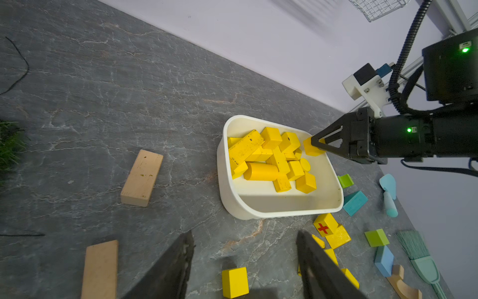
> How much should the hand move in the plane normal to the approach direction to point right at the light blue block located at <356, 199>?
0.279 metres to the right, 0.202 metres down
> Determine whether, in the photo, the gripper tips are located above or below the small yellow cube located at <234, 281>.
above
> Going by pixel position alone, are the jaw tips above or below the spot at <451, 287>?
above
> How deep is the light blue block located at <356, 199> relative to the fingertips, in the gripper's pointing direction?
0.246 metres
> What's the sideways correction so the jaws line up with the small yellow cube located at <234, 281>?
0.008 metres to the left
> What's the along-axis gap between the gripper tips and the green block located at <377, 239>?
0.186 metres
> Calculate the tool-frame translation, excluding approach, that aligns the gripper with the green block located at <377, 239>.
0.307 metres to the right, 0.255 metres down
